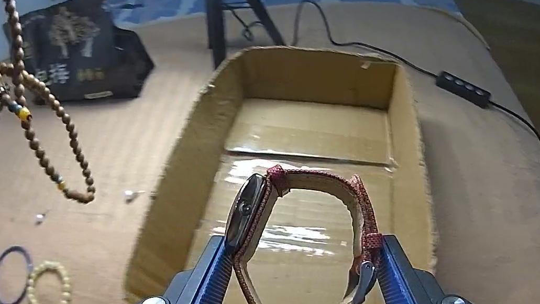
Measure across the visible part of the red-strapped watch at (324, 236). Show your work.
True size ≈ 5.4 cm
Opposite edges: (233, 269), (375, 219)
Size in the image = √((375 - 233)² + (269 - 219)²) = 151 px
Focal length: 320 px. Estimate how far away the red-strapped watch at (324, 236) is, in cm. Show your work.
Depth = focal length · true size / size in the image = 320 · 5.4 / 151 = 11.4 cm
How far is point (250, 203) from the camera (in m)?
0.115
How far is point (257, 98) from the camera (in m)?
0.341
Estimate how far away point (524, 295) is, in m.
0.201
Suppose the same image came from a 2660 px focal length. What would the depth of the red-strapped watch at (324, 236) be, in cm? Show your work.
Depth = focal length · true size / size in the image = 2660 · 5.4 / 151 = 95.1 cm
